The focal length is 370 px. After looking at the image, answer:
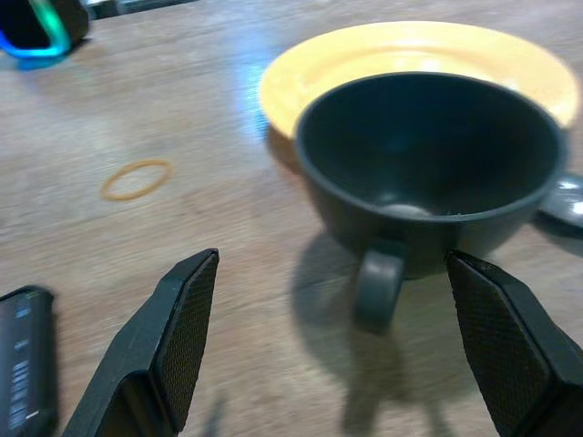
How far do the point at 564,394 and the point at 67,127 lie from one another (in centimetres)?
36.0

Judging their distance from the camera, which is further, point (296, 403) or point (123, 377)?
point (296, 403)

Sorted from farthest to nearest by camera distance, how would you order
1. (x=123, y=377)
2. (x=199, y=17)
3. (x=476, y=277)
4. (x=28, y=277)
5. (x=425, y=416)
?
(x=199, y=17) > (x=28, y=277) > (x=425, y=416) > (x=476, y=277) > (x=123, y=377)

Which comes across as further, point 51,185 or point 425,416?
point 51,185

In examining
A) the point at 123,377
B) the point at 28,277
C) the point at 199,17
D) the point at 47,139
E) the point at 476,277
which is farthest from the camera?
the point at 199,17

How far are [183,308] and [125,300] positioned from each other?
127mm

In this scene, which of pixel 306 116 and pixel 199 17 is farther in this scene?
pixel 199 17

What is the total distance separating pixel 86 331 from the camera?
6.91 inches

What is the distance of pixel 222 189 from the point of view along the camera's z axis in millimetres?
237

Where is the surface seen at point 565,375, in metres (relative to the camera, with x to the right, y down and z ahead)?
(0.046, 0.027, 0.062)

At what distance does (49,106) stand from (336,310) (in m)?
0.333

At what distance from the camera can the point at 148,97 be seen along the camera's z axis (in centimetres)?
33.7

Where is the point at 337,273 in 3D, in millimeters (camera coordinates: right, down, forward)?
(23, 30, 186)

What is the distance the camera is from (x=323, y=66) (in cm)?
31.1

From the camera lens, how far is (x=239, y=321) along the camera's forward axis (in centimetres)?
17.2

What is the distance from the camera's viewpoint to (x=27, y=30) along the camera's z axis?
40.5cm

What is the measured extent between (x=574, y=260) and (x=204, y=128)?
252mm

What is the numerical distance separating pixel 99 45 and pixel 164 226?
1.105ft

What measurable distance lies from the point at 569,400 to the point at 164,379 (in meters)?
0.071

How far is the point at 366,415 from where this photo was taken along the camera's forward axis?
141 millimetres

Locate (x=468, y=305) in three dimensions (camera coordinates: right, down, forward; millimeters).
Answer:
(45, 23, 94)

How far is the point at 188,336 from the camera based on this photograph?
0.081m

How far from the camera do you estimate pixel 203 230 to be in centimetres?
21.4
